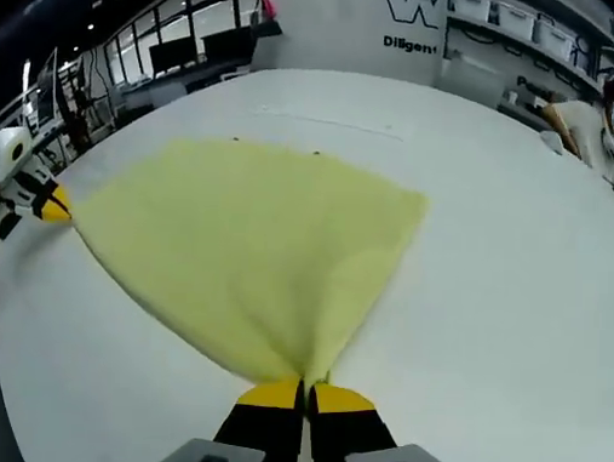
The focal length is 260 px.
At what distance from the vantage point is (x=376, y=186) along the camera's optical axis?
0.771 ft

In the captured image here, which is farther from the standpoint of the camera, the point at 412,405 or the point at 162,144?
the point at 162,144

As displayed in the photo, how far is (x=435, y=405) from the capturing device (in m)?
0.100

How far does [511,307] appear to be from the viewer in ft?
0.454

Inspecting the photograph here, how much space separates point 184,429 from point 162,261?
124 mm

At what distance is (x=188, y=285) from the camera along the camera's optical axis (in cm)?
15.7

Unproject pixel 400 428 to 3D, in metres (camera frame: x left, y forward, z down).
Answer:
(-0.048, 0.093, 0.097)

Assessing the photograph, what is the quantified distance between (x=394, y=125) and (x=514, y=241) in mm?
265

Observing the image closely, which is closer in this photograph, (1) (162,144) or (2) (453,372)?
(2) (453,372)

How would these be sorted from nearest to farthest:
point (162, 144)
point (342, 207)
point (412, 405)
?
point (412, 405) < point (342, 207) < point (162, 144)

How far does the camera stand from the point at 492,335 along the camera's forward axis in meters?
0.125

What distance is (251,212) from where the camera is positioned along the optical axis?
208mm

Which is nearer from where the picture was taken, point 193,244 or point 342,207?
point 193,244

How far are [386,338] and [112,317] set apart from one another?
193mm

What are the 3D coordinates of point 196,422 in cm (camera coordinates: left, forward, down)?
(5.8, 9.6, 9.8)

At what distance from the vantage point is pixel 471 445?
0.256 ft

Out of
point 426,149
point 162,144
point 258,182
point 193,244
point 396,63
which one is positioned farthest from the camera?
point 396,63

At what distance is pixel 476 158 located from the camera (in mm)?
309

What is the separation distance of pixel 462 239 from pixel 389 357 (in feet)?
0.409

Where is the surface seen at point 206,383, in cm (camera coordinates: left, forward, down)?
(5.5, 11.3, 8.1)

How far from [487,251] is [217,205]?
9.41 inches

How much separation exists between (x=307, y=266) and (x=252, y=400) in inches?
3.75

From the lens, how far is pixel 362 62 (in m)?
2.117
